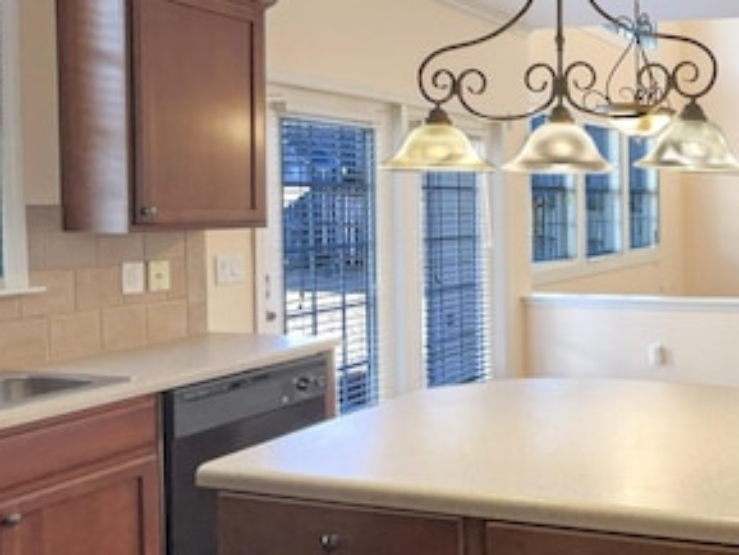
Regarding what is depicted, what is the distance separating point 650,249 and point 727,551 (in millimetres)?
10481

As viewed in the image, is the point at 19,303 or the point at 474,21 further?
the point at 474,21

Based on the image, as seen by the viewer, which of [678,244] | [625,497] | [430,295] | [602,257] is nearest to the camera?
[625,497]

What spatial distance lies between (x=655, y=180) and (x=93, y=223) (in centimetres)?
953

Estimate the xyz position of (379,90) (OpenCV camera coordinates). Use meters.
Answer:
(0.06, -0.86, 5.67)

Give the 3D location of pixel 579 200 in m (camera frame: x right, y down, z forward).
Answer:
(1.67, -0.61, 9.45)

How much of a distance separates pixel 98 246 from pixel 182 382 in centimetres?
70

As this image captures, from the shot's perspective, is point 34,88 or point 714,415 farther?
point 34,88

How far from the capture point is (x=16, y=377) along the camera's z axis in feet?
11.7

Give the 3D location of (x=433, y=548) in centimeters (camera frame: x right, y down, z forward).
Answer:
(11, 47, 203)

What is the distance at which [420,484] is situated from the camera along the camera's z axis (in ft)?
6.70

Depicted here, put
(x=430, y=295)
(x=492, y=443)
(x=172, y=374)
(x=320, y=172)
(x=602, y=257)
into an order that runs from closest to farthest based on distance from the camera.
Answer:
(x=492, y=443)
(x=172, y=374)
(x=320, y=172)
(x=430, y=295)
(x=602, y=257)

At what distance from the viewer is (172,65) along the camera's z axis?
3802 millimetres

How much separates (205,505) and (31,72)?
1.37m

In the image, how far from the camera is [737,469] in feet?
6.71

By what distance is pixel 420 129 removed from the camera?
2.49 metres

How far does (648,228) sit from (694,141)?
9.70 m

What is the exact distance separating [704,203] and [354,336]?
9458 mm

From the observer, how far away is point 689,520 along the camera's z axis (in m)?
1.78

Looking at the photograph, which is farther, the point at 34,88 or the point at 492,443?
the point at 34,88

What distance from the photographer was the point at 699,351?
6.96 m

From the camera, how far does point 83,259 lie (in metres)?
3.92

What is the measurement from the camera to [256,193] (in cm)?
424
